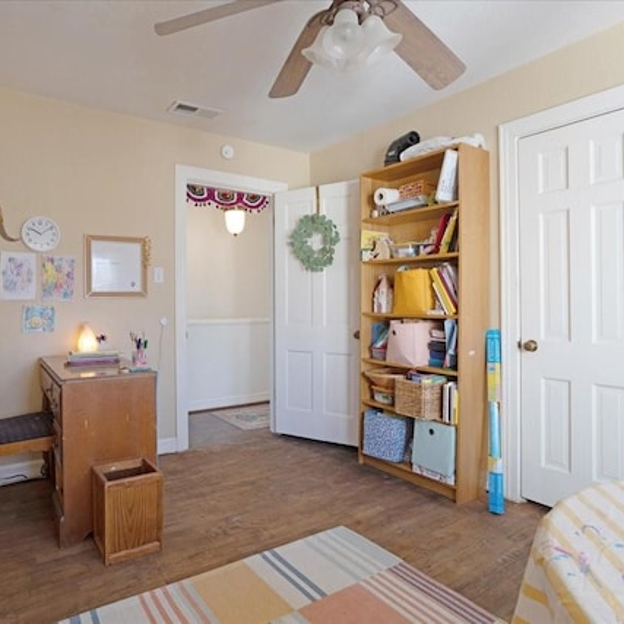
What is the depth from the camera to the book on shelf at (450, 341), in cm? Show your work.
Opposite edges: (451, 319), (450, 368)
Physical span parallel to the image plane: about 29.4 cm
Apparent span = sqrt((451 - 450)^2 + (368 - 319)^2) = 49 px
Focal length: about 450 px
Distance = focal length * physical span / apparent span = 450 * 29.4 / 49 = 270.0 cm
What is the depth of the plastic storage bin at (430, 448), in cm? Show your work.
Opposite edges: (434, 421), (434, 480)
Physical span parallel to the image plane: about 34.9 cm
Apparent span = 480 - 421 = 59 px
Distance = focal length * physical span / apparent span = 450 * 34.9 / 59 = 266.2 cm
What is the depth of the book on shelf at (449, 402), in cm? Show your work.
Opposite edges: (450, 381), (450, 424)
Physical span parallel to the image plane: about 25.2 cm
Apparent span = 424 - 381 = 43 px
Distance = focal length * physical span / apparent span = 450 * 25.2 / 43 = 263.7 cm
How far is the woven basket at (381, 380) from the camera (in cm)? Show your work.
Opposite edges: (362, 373), (404, 376)
Physical span parallel to the image plane: about 29.0 cm
Apparent span = sqrt((404 - 362)^2 + (376 - 373)^2) = 42 px
Distance = focal length * physical span / apparent span = 450 * 29.0 / 42 = 310.7 cm
